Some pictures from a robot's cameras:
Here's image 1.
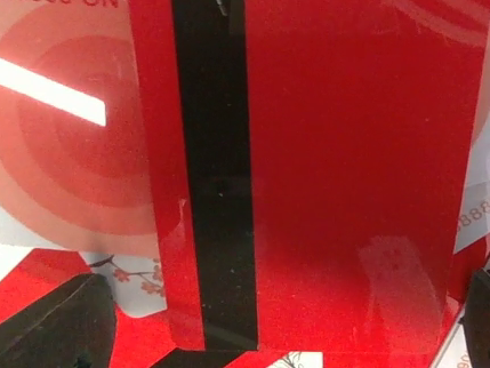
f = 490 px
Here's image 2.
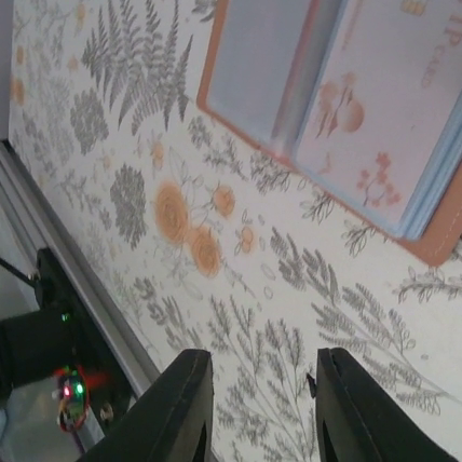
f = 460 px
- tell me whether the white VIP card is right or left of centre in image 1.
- Left.
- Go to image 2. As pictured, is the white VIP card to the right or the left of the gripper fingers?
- Right.
